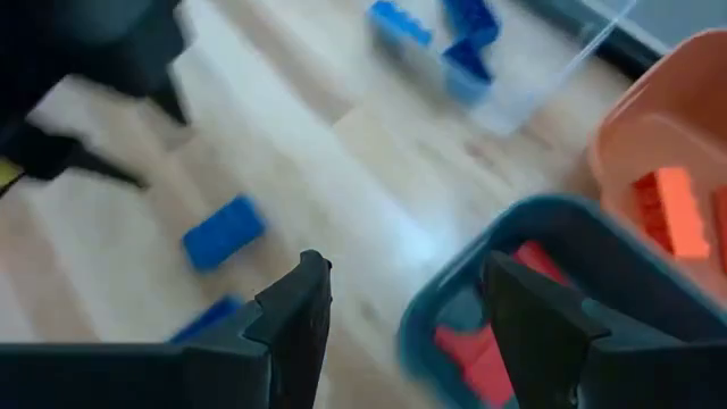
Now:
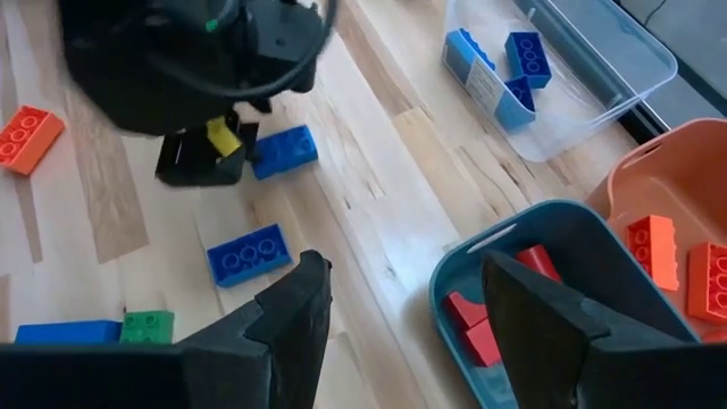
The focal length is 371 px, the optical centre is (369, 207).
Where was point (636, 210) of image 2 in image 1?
[640, 160]
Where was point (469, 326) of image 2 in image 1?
[470, 362]
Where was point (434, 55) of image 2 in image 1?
[364, 35]
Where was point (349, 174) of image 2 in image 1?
[298, 209]
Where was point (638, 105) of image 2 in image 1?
[615, 31]
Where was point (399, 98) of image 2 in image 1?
[332, 100]
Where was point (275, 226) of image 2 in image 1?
[228, 298]
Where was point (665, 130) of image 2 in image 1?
[654, 54]
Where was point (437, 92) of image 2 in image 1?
[376, 81]
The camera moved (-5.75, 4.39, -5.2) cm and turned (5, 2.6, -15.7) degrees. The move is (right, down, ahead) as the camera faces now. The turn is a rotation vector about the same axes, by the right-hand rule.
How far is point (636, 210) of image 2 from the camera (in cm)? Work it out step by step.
Match in image 1: (640, 160)
Lens distortion: small
With the camera's turn undone = (640, 160) rotated by (-5, -2.6, 15.7) degrees = (614, 264)
Disparity in y = 264 - 210 = 54 px
Pixels from centre = 264 - 207 = 57 px
Depth = (focal length · move down - pixels from centre · move ahead) / disparity = (371 · 4.39 - 57 · (-5.2)) / 54 = (1628.69 - (-296.4)) / 54 = 1925.09 / 54 = 35.6 cm
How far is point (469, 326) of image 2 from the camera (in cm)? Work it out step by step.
Match in image 1: (470, 362)
Lens distortion: small
With the camera's turn undone = (470, 362) rotated by (-5, -2.6, 15.7) degrees = (405, 420)
Disparity in y = 420 - 326 = 94 px
Pixels from centre = 420 - 207 = 213 px
Depth = (focal length · move down - pixels from centre · move ahead) / disparity = (371 · 4.39 - 213 · (-5.2)) / 94 = (1628.69 - (-1107.6)) / 94 = 2736.29 / 94 = 29.1 cm
